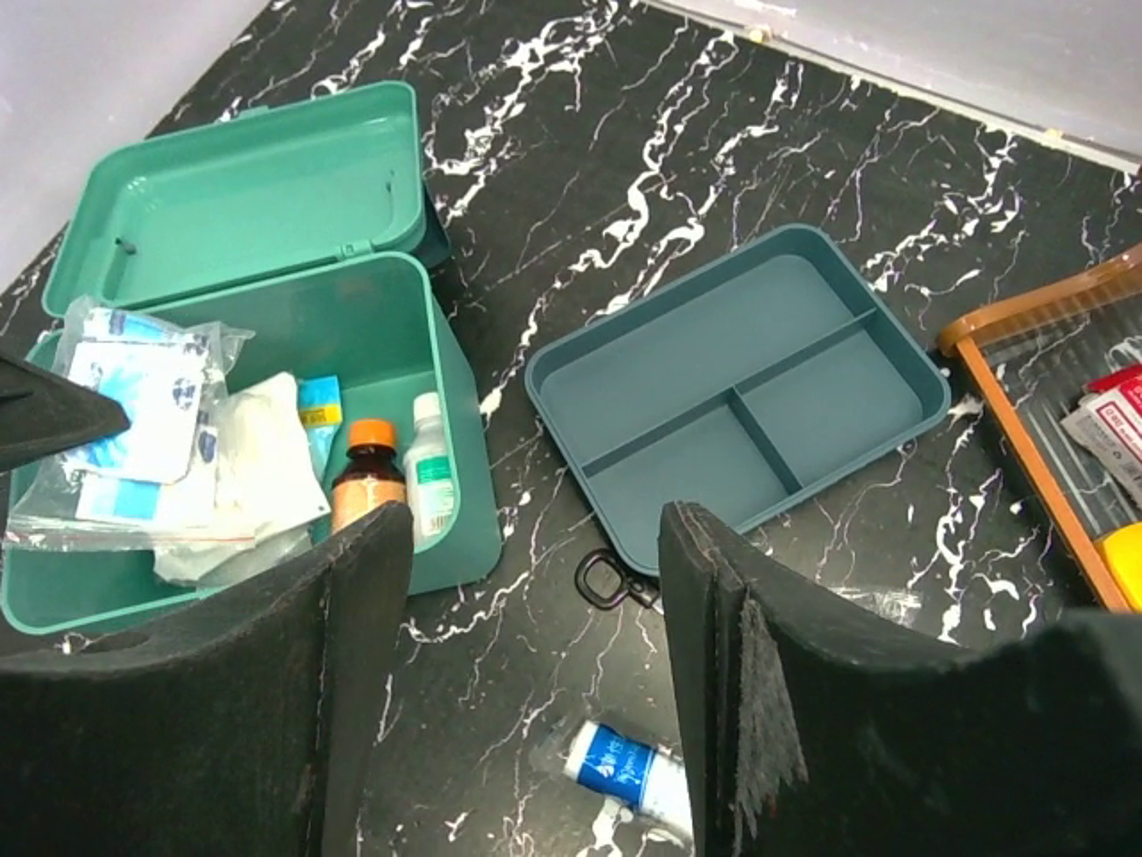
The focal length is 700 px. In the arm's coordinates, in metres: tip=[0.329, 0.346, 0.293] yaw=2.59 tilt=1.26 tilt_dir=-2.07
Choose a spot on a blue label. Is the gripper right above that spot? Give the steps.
Blue label: at (616, 766)
Where the gripper would land: (616, 640)
Gap right in the image ~ 0.000 m
Gap up in the image ~ -0.065 m
Image right, in the arm's axes = (cos(yaw), sin(yaw)) = (cos(2.59), sin(2.59)) = (-0.852, 0.524)
Image up, in the arm's axes = (-sin(yaw), cos(yaw)) = (-0.524, -0.852)
Move = gap right * image right + gap up * image up = 0.000 * (-0.852, 0.524) + (-0.065) * (-0.524, -0.852) = (0.034, 0.055) m
Target = tip + move = (0.329, 0.346) + (0.034, 0.055) = (0.363, 0.401) m
Length of the move = sqrt(0.034**2 + 0.055**2) = 0.065 m
Lined up (within 0.02 m)? 0.065 >= 0.02, so no
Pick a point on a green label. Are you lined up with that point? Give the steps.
Green label: at (434, 468)
Where the gripper would land: (616, 640)
Gap right in the image ~ -0.096 m
Gap up in the image ~ 0.090 m
Image right, in the arm's axes = (cos(yaw), sin(yaw)) = (cos(2.59), sin(2.59)) = (-0.852, 0.524)
Image up, in the arm's axes = (-sin(yaw), cos(yaw)) = (-0.524, -0.852)
Move = gap right * image right + gap up * image up = -0.096 * (-0.852, 0.524) + 0.090 * (-0.524, -0.852) = (0.035, -0.127) m
Target = tip + move = (0.329, 0.346) + (0.035, -0.127) = (0.364, 0.219) m
Length of the move = sqrt(0.035**2 + (-0.127)**2) = 0.132 m
Lined up (within 0.02 m)? 0.132 >= 0.02, so no
